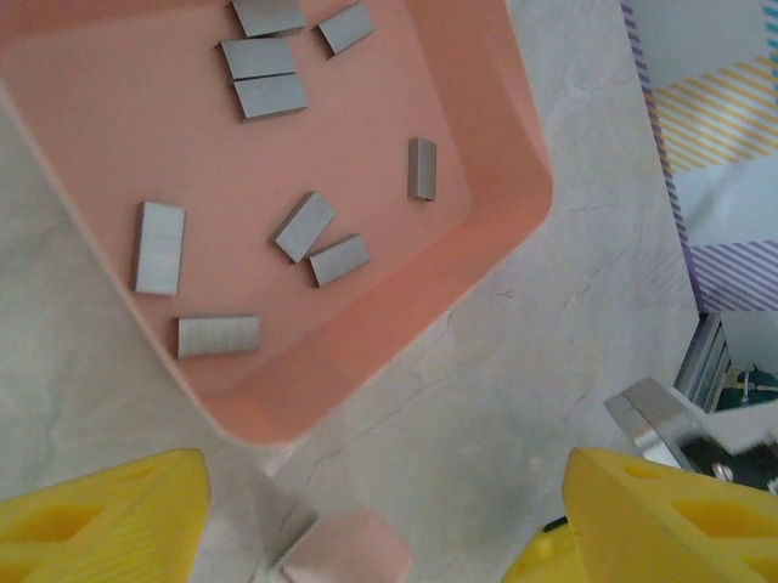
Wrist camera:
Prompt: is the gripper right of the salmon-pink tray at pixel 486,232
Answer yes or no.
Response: No.

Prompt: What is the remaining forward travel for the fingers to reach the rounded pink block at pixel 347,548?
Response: 1.1 centimeters.

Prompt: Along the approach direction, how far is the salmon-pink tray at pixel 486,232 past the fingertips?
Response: 14.1 centimeters.

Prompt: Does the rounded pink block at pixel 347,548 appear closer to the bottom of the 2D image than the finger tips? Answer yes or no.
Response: Yes.

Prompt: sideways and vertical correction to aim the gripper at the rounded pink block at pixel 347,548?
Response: 1.0 centimeters left and 3.7 centimeters down.

